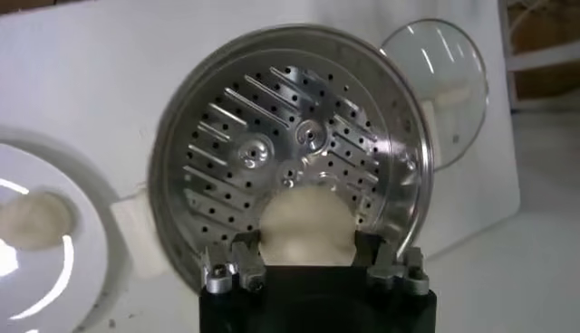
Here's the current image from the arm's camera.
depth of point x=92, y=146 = 41.9 centimetres.
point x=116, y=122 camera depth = 42.3 centimetres.
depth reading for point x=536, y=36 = 211.4 centimetres.
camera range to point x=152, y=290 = 47.2 centimetres.
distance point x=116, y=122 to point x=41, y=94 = 9.5 centimetres.
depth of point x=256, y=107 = 32.6 centimetres.
